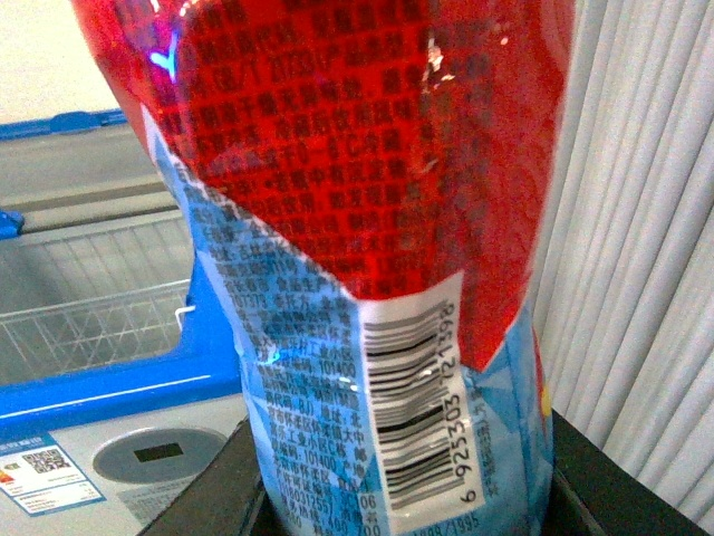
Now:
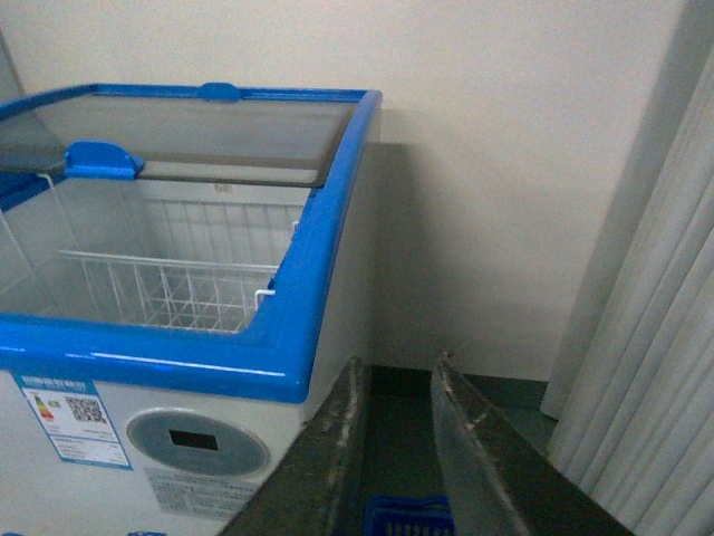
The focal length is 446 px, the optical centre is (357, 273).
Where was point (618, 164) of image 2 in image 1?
hidden
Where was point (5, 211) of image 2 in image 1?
out of view
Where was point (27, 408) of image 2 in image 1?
out of view
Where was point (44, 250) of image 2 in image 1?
out of view
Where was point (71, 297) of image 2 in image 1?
out of view
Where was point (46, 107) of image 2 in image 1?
out of view
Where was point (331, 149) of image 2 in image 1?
hidden
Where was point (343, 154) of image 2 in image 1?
hidden
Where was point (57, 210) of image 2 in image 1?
out of view
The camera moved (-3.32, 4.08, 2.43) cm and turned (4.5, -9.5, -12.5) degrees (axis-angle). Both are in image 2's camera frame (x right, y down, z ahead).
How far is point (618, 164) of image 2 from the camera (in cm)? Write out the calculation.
Match in image 1: hidden, so can't triangulate
Depth by eye ≈ 80.7 cm
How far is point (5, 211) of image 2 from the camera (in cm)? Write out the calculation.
Match in image 1: out of view, so can't triangulate
Depth by eye ≈ 58.7 cm
